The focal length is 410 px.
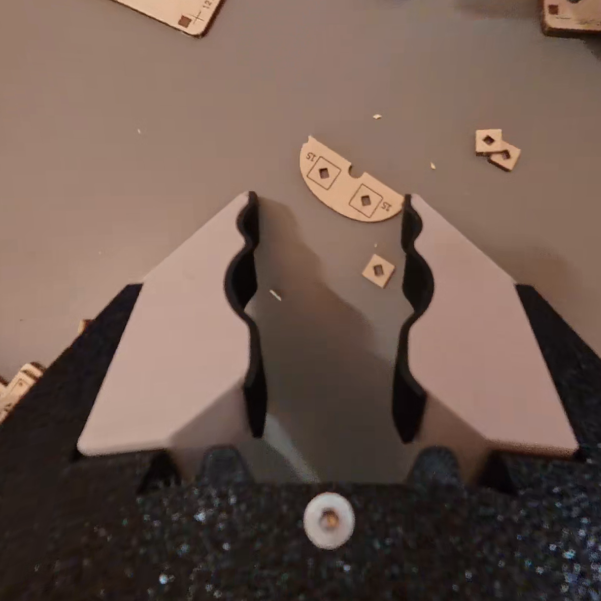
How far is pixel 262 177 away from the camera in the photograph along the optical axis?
15.1 cm

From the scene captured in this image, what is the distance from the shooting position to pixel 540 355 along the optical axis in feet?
0.248

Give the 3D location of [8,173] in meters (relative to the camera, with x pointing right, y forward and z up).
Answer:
(-0.107, 0.154, 0.049)

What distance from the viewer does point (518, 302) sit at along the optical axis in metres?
0.086

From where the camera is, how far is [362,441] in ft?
0.500

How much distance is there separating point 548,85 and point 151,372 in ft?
0.571

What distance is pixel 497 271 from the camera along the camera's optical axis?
3.73 inches

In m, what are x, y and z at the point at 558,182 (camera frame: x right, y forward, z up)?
(0.101, 0.147, 0.047)

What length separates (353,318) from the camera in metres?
0.151

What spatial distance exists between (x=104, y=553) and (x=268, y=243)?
0.364 feet

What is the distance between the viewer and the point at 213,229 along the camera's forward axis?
113 millimetres

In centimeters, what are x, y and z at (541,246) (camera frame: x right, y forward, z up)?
(9.2, 14.8, 2.2)

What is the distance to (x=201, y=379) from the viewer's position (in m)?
0.076

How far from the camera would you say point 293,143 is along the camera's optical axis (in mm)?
150
